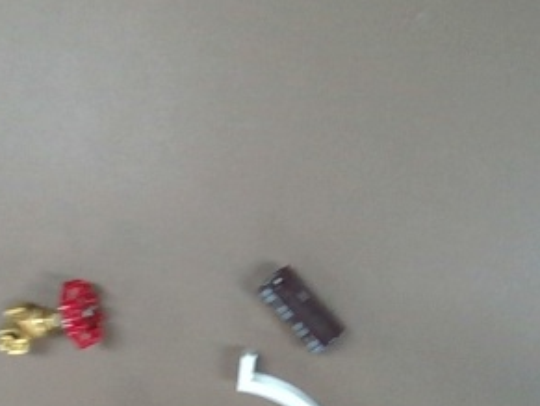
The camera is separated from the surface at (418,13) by 53.3 cm.
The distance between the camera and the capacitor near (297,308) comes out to 50.3 cm.
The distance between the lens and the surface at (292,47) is 53.1 cm.
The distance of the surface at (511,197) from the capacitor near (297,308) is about 16.7 cm.
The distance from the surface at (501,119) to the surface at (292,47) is 15.3 cm.
